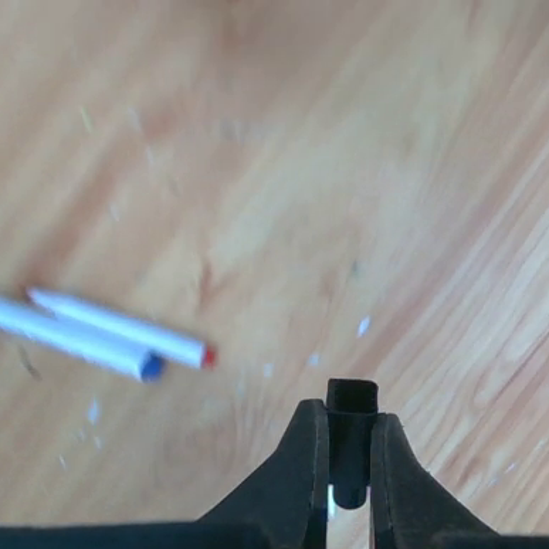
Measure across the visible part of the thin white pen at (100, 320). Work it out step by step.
Physical size ≈ 8.5 cm
Edges: (27, 295), (215, 360)
Apparent size = √((215 − 27)² + (360 − 295)²) = 199 px
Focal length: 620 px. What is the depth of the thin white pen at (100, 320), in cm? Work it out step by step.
Depth = focal length × physical size ÷ apparent size = 620 × 8.5 ÷ 199 = 26.5 cm
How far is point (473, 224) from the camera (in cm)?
27.6
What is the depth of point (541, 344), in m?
0.280
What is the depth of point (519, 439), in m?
0.282
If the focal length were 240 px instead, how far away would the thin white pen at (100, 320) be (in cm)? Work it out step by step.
Depth = focal length × physical size ÷ apparent size = 240 × 8.5 ÷ 199 = 10.3 cm
